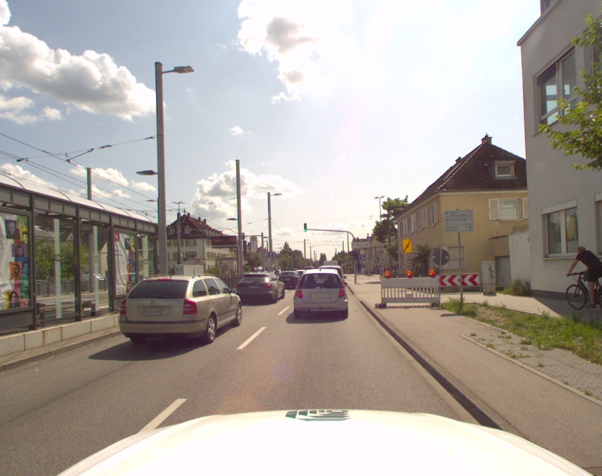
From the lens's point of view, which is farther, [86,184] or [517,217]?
[86,184]

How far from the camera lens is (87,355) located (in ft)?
23.6

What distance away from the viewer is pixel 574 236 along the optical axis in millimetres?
12672

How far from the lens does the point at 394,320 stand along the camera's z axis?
10.5 metres

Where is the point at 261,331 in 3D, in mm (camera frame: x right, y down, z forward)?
(-982, 2348, 9655)

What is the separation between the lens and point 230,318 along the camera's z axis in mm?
9989

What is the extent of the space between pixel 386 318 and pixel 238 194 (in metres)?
17.7

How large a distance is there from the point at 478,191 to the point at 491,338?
63.5ft

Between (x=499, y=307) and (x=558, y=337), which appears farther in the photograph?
(x=499, y=307)

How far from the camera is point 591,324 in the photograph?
7.28m

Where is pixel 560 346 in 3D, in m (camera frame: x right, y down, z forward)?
(4.25, 1.75, 6.08)

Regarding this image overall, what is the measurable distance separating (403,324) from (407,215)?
24.9 meters

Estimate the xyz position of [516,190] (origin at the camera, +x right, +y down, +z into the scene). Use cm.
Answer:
(1357, -286, 2402)

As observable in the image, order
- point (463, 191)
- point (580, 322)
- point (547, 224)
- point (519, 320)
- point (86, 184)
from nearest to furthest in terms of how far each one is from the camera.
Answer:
1. point (580, 322)
2. point (519, 320)
3. point (547, 224)
4. point (463, 191)
5. point (86, 184)

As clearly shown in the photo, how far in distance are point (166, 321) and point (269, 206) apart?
3057 cm

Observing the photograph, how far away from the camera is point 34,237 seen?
25.3 feet

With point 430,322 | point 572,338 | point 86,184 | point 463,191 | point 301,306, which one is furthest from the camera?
point 86,184

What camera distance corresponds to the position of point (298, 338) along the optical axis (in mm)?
8574

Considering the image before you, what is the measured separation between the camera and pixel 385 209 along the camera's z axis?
131 ft

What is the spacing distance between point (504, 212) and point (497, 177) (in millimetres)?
2315

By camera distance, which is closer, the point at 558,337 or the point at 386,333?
the point at 558,337

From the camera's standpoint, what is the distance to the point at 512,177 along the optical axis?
2471 cm

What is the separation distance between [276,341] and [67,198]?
229 inches
